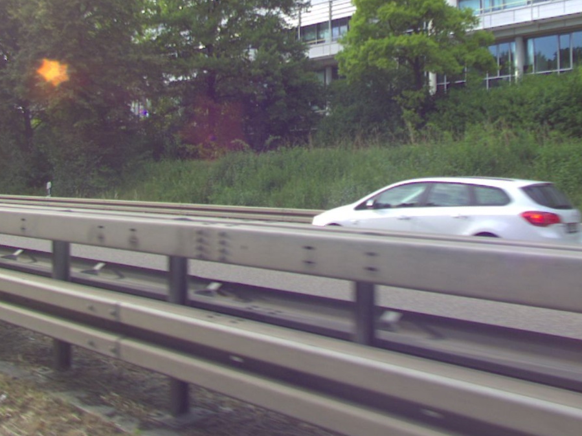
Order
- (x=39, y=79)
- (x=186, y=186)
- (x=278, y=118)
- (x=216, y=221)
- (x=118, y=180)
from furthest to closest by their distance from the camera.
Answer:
(x=278, y=118) > (x=118, y=180) > (x=39, y=79) > (x=186, y=186) > (x=216, y=221)

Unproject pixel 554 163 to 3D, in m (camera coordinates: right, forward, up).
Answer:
(6.72, 16.52, 1.38)

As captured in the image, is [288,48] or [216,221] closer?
[216,221]

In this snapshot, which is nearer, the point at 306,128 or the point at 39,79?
the point at 39,79

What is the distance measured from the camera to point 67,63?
26445 mm

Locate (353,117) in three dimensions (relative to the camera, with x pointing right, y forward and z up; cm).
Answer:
(274, 2834, 433)

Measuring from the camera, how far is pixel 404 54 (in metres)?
25.8

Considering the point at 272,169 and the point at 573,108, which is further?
the point at 272,169

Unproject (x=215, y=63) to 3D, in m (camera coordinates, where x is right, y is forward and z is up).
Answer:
(-3.48, 29.15, 6.94)

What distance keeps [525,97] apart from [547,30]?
42.7 feet

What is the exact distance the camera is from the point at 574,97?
20826mm

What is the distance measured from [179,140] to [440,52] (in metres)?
15.9

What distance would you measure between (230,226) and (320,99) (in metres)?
17.4

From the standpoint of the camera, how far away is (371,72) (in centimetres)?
2736

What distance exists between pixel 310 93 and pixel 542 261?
79.0 feet

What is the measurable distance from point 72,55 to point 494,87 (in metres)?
17.7

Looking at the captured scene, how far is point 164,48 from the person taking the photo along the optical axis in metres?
31.6

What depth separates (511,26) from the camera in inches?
1309

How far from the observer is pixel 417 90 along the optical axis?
26.3m

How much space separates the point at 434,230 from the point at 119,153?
2181cm

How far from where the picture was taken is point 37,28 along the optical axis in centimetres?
2596

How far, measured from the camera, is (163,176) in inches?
1067

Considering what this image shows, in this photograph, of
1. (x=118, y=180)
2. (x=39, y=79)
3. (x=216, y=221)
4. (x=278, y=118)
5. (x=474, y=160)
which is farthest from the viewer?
(x=278, y=118)
